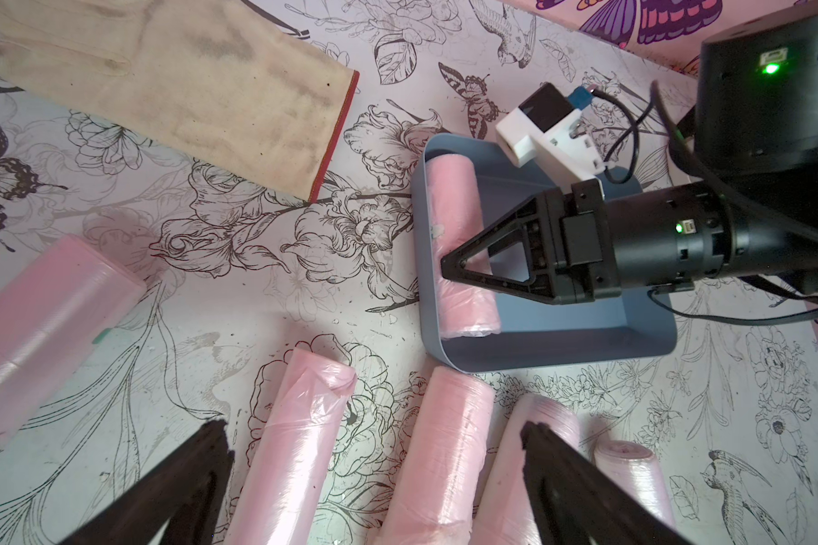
> Where is the worn beige glove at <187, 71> left-right relative to the gripper fingers, and how far?
1) left: 0.139 m
2) right: 0.139 m
1)
> The roll at <278, 500> is the target. How far do I shift sideways and vertically to align?
1) left: 0.054 m and up: 0.095 m
2) right: 0.054 m and down: 0.095 m
3) right: 0.054 m and up: 0.095 m
4) left: 0.054 m and down: 0.095 m
4)
> Check whether the blue-grey storage box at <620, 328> sits less than 0.74 m away from the jaw tips.
1) Yes
2) No
1)
> Is the gripper going to be short of the roll at <278, 500> even after moving 0.06 m in the direction it points?
1) No
2) Yes
1)
> Along the tool's pointing axis, how far past the tip is the worn beige glove?
1) 0.054 m
2) 0.199 m
3) 0.104 m
4) 0.028 m
2)
